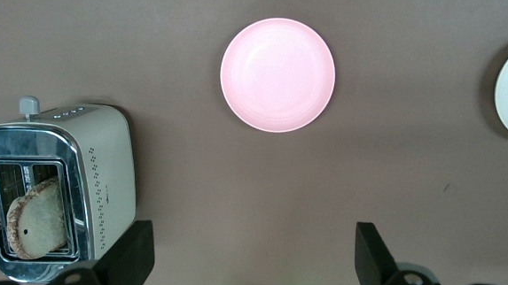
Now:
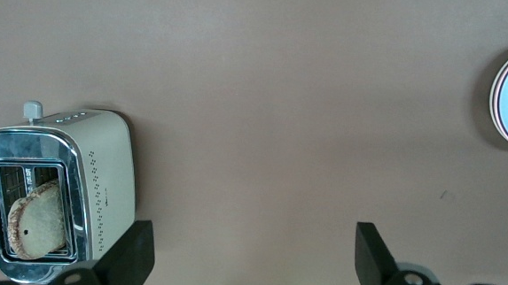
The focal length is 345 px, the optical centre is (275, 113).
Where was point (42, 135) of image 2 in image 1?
[39, 132]
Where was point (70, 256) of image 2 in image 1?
[71, 254]
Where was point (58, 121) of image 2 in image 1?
[55, 117]
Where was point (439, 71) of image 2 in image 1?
[444, 63]
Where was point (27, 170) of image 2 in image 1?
[25, 168]
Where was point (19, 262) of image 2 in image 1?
[18, 261]
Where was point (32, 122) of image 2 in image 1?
[29, 118]
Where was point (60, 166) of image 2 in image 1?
[59, 164]
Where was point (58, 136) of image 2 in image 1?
[57, 133]
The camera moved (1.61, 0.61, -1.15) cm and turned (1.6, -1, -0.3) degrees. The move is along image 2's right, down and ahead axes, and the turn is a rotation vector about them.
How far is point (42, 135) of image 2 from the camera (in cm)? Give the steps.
Same point in image 1: (39, 132)
Lens distortion: small
With the camera's turn undone = (39, 132) rotated by (-1.6, 1, 0.3) degrees = (47, 140)
Parallax in x = 47 - 42 = 5 px, too small to triangulate
Depth by eye: about 48.2 cm
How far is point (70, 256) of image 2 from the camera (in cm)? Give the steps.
Same point in image 1: (71, 254)
Lens distortion: small
With the camera's turn undone = (71, 254) rotated by (-1.6, 1, 0.3) degrees = (76, 263)
Parallax in y = 263 - 256 = 7 px, too small to triangulate
Depth by eye: about 52.1 cm
